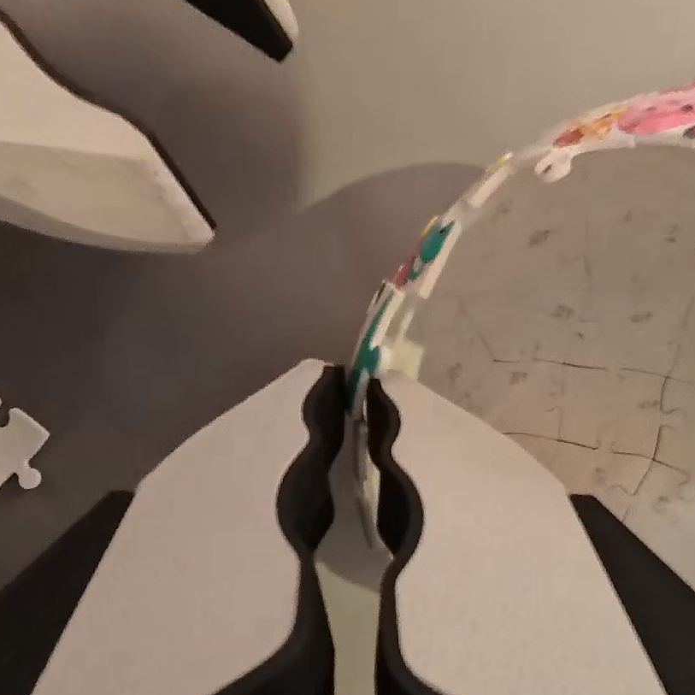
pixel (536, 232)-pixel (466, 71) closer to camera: pixel (536, 232)
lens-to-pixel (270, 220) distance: 20.5 cm
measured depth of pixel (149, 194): 11.6 cm
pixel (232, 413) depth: 11.0 cm
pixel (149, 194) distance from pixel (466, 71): 13.0 cm
